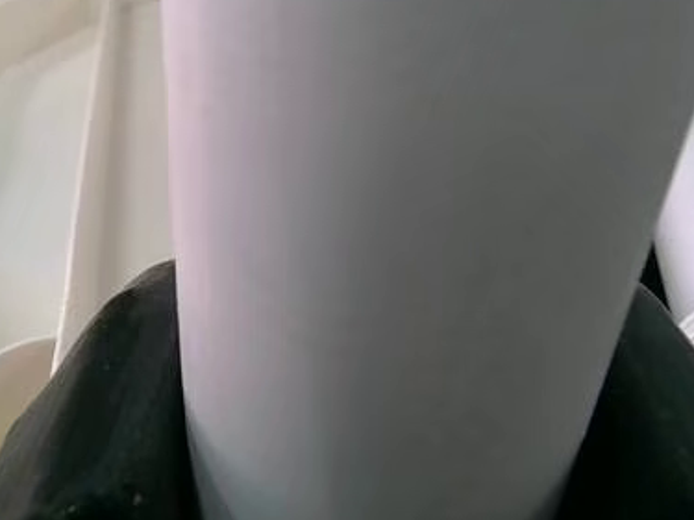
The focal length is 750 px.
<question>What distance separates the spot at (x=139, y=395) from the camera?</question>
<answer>0.060 meters.</answer>
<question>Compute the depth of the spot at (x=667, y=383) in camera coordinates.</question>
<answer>0.064 meters.</answer>
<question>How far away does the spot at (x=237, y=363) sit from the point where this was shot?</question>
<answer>0.056 meters.</answer>
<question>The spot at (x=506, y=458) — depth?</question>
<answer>0.059 meters.</answer>
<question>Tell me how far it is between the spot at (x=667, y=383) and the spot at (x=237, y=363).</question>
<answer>0.035 meters.</answer>
